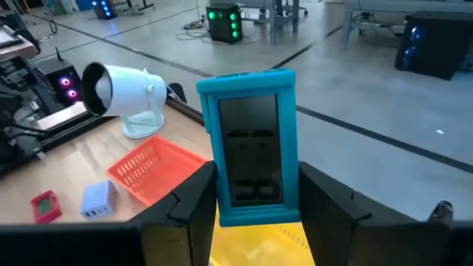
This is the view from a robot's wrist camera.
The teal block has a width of 3.2 centimeters.
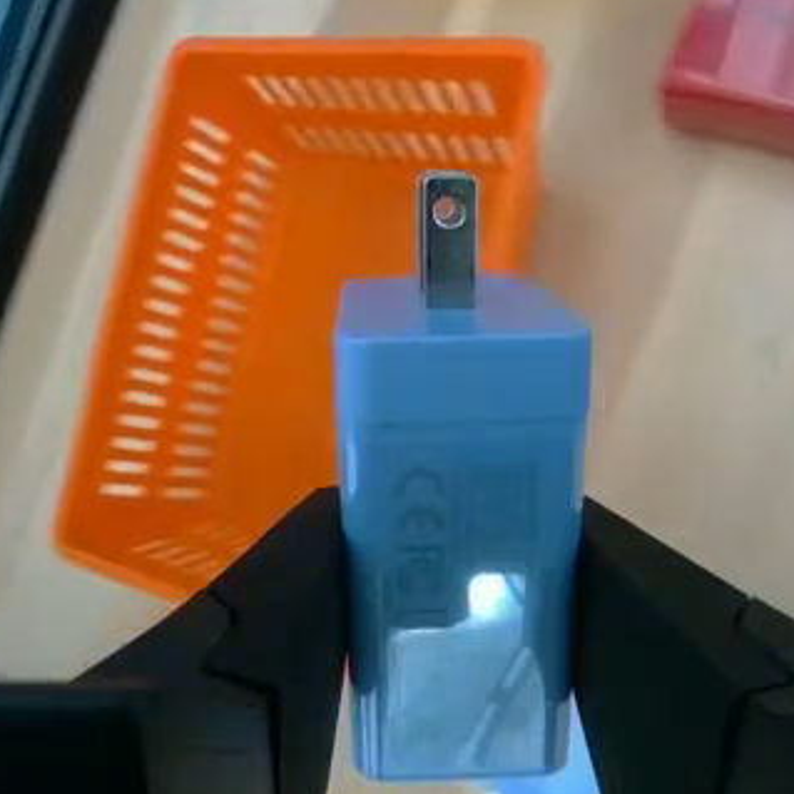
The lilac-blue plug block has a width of 2.6 centimeters.
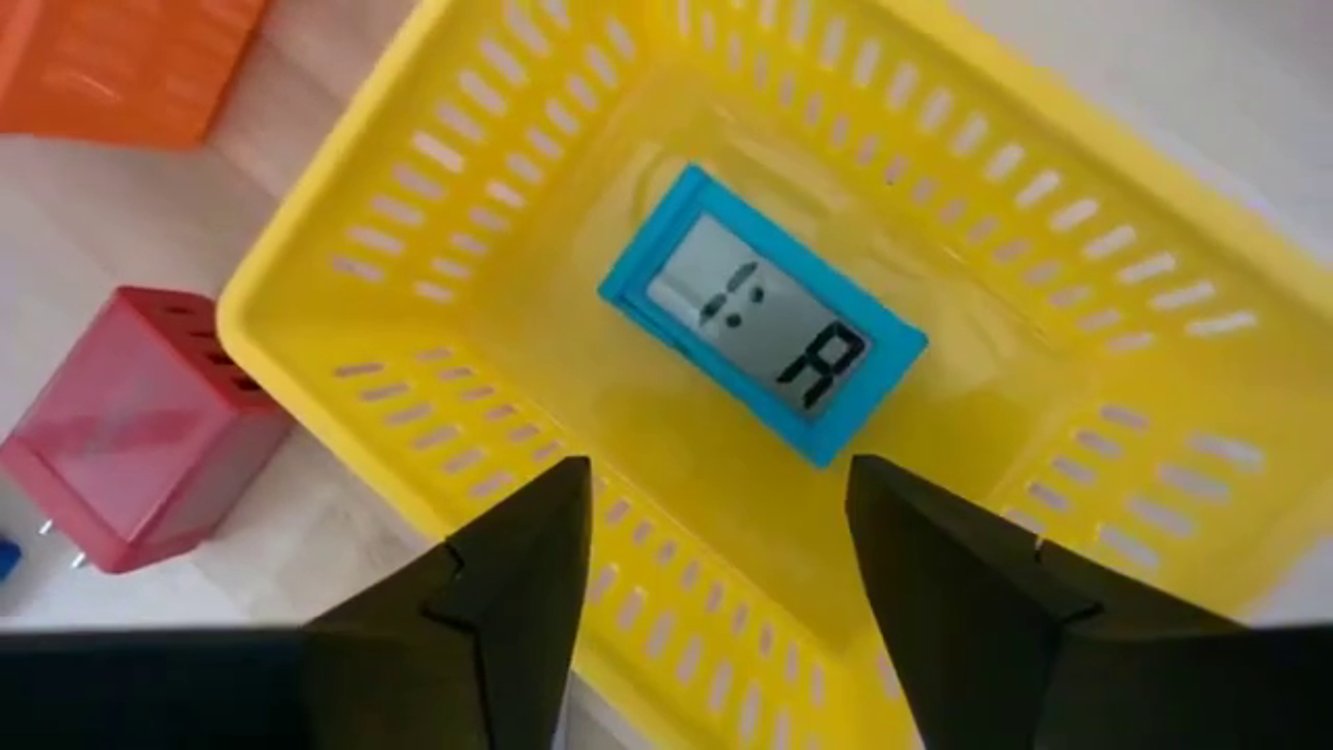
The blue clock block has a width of 3.4 centimeters.
